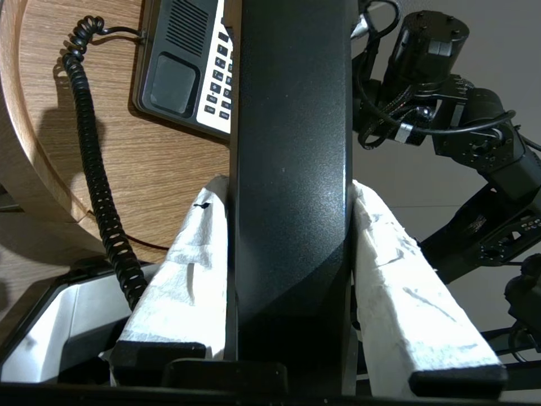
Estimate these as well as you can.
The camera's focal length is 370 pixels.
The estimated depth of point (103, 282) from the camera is 69.4 centimetres.
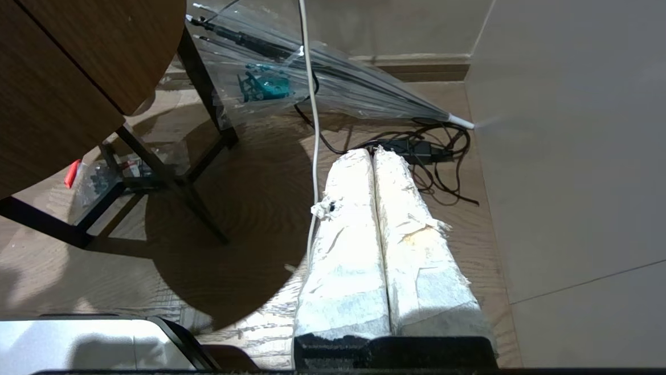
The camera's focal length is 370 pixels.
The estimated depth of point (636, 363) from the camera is 36.1 centimetres.
